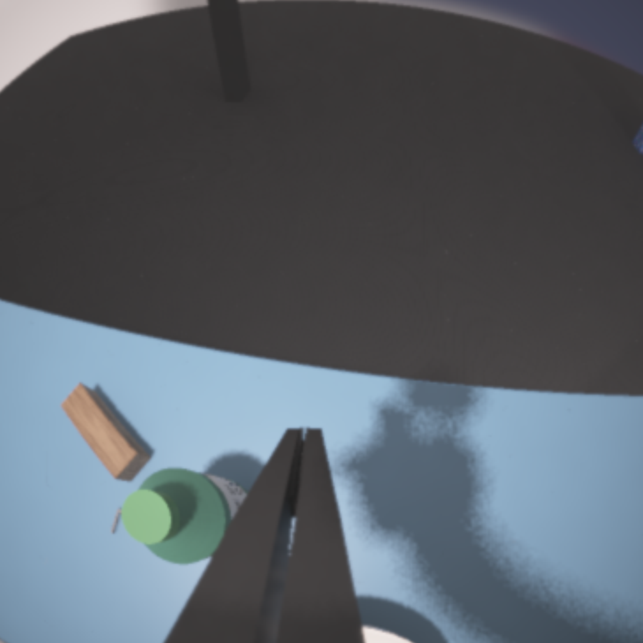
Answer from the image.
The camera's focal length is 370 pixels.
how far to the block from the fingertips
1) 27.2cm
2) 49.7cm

1)

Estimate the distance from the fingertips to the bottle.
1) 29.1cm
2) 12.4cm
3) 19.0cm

2)

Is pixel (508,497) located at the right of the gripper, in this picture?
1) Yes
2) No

1)

